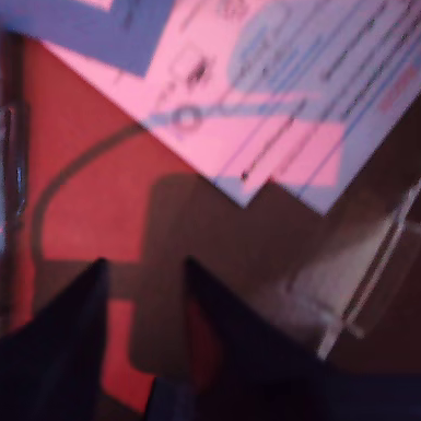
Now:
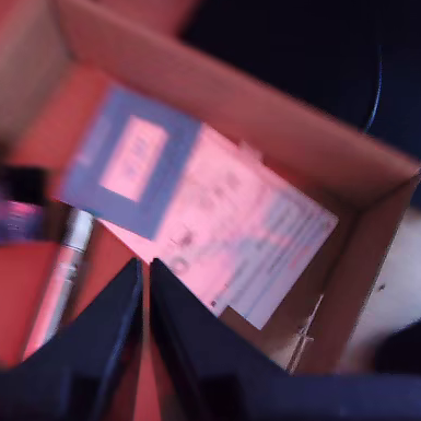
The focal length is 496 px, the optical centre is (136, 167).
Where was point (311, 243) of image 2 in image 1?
out of view
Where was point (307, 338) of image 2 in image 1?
[407, 226]
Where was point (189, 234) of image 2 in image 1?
[203, 62]
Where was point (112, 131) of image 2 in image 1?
out of view
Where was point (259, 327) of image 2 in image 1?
[323, 211]
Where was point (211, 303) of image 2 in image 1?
[240, 178]
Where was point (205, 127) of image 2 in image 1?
out of view
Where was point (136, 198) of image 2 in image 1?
[109, 4]
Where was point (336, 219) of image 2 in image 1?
out of view
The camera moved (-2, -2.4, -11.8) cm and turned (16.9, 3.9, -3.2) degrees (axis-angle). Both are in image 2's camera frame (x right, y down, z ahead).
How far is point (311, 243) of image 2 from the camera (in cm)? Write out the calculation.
Match in image 1: out of view, so can't triangulate
Depth by eye ~ 28.9 cm
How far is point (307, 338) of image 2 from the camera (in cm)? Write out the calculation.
Match in image 1: (407, 226)
Lens distortion: small
Corrected for the turn = (407, 226) rotated by (-16.9, -3.9, 3.2) degrees = (378, 395)
Shift in x = 378 - 307 = 71 px
Pixels from centre = 378 - 136 = 242 px
Depth = (focal length * move right - pixels from centre * move ahead) / shift = (496 * (-2) - 242 * (-11.8)) / 71 = (-992 - (-2855.6)) / 71 = 1863.6 / 71 = 26.2 cm
